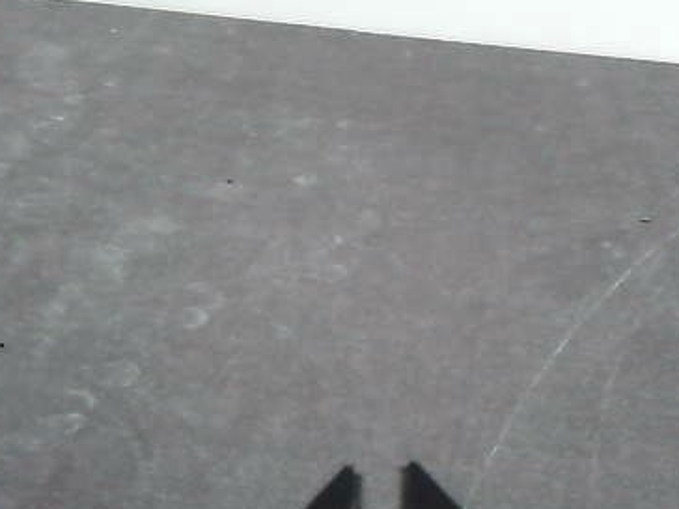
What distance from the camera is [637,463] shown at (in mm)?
295

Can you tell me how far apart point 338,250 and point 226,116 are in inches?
6.54

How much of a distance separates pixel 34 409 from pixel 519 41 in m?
0.52

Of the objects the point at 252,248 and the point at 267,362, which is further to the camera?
the point at 252,248

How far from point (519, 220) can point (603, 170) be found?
9.6cm

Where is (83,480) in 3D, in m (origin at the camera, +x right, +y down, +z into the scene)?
(-0.082, 0.072, 0.270)

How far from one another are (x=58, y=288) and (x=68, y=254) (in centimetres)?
2.8

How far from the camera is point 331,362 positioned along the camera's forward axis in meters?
0.33

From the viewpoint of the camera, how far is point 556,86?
0.63m

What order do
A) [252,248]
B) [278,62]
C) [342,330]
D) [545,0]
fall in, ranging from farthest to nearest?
[545,0], [278,62], [252,248], [342,330]

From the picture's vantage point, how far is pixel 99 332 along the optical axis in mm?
336

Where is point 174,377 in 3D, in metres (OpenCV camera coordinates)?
(-0.062, 0.046, 0.316)

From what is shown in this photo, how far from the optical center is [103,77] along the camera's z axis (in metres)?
0.57

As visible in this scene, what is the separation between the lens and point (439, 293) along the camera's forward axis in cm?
38.0

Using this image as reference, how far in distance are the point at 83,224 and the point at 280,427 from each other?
16.6 cm

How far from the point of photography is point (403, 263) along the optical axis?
40.0cm

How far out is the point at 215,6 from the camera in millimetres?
696

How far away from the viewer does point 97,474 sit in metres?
0.27

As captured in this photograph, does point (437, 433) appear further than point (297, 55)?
No

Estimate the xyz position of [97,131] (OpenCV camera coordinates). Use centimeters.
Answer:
(-13.9, -7.1, 49.6)

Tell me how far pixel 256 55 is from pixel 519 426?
0.41 metres

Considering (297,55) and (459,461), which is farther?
(297,55)

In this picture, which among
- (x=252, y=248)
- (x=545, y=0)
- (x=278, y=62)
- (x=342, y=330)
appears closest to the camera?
(x=342, y=330)
